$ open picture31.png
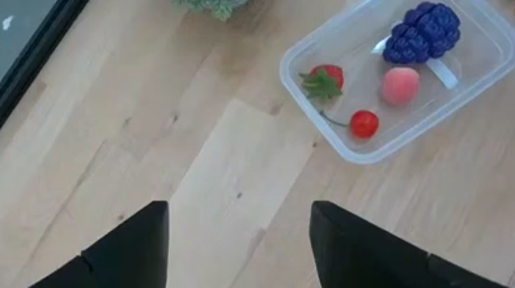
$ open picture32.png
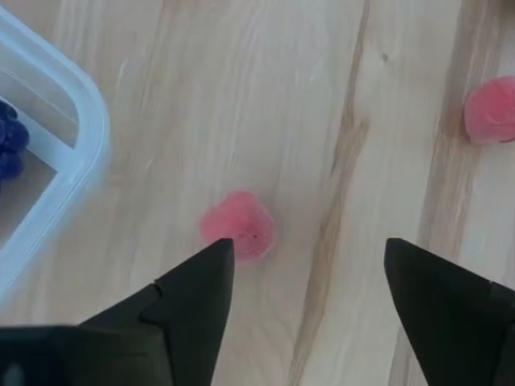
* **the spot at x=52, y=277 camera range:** 16.3 centimetres
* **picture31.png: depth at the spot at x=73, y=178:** 41.3 centimetres
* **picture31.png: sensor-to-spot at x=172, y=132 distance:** 41.8 centimetres
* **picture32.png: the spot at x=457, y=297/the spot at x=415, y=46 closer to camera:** The spot at x=457, y=297
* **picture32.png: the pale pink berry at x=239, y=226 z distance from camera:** 15.5 centimetres
